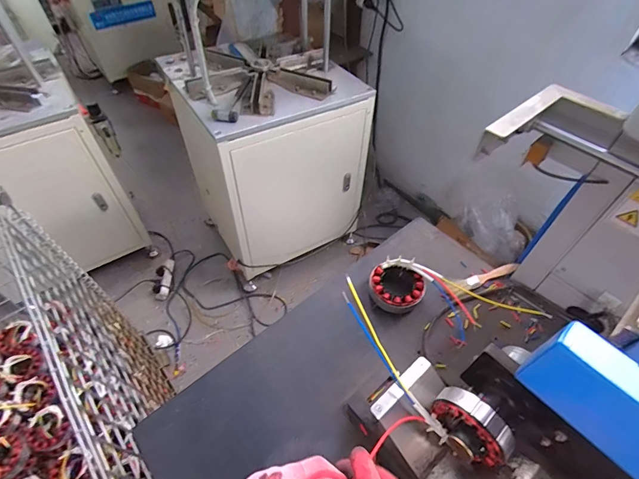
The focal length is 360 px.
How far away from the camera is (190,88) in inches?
45.13

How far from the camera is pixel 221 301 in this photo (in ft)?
5.02

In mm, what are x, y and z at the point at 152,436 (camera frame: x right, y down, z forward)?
(-219, 258, 467)

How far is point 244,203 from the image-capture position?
1.20 m

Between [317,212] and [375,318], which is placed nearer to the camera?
[375,318]

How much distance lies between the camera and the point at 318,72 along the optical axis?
4.088 ft

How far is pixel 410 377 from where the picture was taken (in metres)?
0.46

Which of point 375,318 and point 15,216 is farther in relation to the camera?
point 15,216

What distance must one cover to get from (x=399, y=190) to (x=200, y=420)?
155.6cm

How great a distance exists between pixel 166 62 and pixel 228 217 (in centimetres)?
68.2

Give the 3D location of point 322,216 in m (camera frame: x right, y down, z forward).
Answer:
(0.012, -0.093, 1.453)

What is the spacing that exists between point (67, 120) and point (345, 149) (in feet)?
3.01

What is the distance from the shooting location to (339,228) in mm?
1549

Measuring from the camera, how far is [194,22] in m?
0.92

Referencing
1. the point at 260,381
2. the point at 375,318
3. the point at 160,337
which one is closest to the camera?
the point at 260,381

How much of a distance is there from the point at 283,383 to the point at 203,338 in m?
0.99

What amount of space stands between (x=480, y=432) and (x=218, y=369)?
1.148 ft

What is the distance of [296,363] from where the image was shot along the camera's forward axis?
0.54 m

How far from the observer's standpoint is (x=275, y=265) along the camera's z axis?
150.4 centimetres

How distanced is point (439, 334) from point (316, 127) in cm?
79.1

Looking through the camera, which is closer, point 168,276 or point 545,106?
point 545,106

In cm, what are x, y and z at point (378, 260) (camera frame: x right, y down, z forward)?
(10.6, 3.8, 63.9)

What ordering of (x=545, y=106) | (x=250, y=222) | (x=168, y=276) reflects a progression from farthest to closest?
1. (x=168, y=276)
2. (x=250, y=222)
3. (x=545, y=106)
